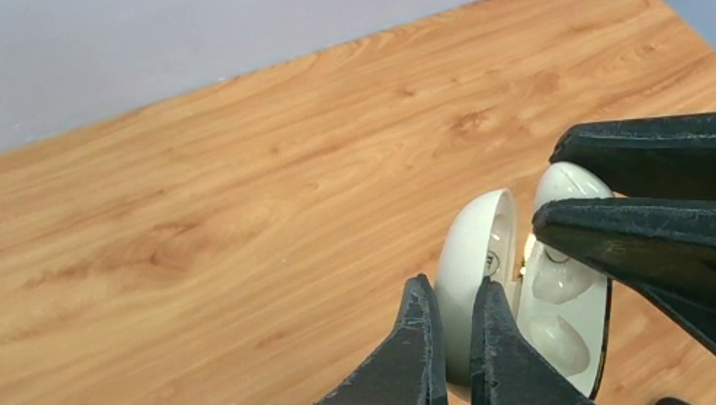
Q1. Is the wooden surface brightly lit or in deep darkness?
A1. The wooden surface is brightly and fairly evenly lit.

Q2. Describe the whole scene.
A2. Dark gripper fingers reach in from the bottom and right edges around a glossy white case that is partly open. Behind it is a light brown wood-grain surface that is mostly bare. A pale grey area fills the upper left corner.

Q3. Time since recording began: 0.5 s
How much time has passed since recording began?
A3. 0.5 s have passed since recording began.

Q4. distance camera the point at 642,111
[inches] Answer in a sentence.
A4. The scene depth at the point at 642,111 is 26.2 inches.

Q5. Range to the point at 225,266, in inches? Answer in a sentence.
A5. The distance between the lens and the point at 225,266 is 21.1 inches.

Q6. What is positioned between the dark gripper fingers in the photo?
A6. A glossy white, rounded case that is partly open is between the dark gripper fingers.

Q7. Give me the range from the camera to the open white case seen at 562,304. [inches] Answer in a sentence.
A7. The scene depth at the open white case seen at 562,304 is 5.6 inches.

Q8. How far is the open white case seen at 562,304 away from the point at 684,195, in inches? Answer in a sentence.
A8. Between the open white case seen at 562,304 and the point at 684,195, the distance is 1.5 inches.

